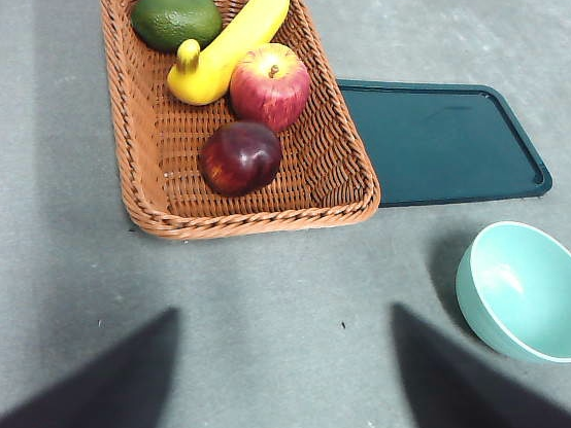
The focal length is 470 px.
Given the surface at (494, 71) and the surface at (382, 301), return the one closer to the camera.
The surface at (382, 301)
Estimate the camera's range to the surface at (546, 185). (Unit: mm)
528 mm
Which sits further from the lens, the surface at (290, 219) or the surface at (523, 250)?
The surface at (523, 250)
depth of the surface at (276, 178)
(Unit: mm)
418 mm
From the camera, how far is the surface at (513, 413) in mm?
73 mm
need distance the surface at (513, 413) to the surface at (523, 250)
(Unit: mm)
401 mm
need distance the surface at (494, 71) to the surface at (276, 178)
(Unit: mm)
398 mm
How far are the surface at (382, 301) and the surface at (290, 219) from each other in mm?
122 mm
